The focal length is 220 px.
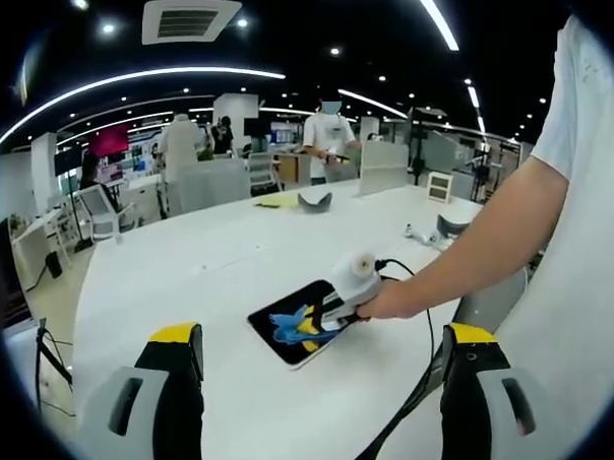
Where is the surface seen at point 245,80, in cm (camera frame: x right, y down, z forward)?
(-167.2, -391.9, 451.7)

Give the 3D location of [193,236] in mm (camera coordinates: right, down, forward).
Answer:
(-464, 24, 796)

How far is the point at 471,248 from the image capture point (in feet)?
0.608

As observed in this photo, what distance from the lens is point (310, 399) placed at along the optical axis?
0.263 meters

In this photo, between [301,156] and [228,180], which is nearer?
[228,180]

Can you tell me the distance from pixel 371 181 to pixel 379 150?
229 millimetres

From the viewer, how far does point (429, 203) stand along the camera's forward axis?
130.3 centimetres

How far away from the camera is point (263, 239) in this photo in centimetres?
78.1

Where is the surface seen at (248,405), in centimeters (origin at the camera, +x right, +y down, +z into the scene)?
(-9.7, 27.4, 24.5)

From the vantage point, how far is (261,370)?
0.314 meters

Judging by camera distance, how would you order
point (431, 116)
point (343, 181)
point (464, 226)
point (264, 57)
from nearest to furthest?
point (464, 226)
point (343, 181)
point (264, 57)
point (431, 116)

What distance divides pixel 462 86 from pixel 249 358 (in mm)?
5570

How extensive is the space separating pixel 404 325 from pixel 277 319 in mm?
270

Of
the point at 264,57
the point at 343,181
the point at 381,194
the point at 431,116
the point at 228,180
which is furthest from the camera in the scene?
the point at 431,116

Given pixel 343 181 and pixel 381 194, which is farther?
pixel 343 181

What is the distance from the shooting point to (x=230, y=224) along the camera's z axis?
0.901 m

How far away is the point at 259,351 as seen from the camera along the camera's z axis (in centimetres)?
35.0

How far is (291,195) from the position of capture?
135.3 cm

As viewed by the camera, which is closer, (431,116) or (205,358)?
(205,358)

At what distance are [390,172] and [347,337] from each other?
1.460 m

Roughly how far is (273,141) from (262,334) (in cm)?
621.2

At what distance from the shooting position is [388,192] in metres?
1.526

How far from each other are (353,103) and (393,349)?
6.432 metres
